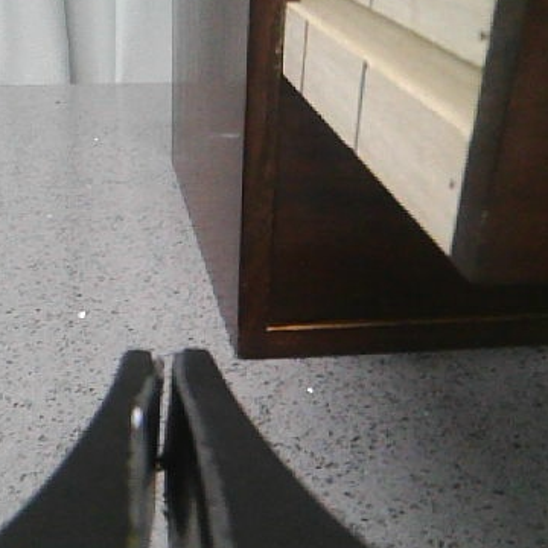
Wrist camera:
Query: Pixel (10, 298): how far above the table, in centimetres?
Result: 0.0 cm
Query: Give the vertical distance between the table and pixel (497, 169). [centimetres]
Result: 13.2 cm
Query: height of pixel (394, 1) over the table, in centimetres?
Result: 15.3 cm
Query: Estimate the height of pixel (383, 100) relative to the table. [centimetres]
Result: 13.1 cm
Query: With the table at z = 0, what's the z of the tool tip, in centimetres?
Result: 10.2 cm
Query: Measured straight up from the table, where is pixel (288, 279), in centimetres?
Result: 3.6 cm
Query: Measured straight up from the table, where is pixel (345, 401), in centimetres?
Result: 0.0 cm
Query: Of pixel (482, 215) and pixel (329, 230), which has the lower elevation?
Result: Pixel (329, 230)
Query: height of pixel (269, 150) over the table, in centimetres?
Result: 9.0 cm
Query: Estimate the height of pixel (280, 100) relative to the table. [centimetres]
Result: 10.8 cm
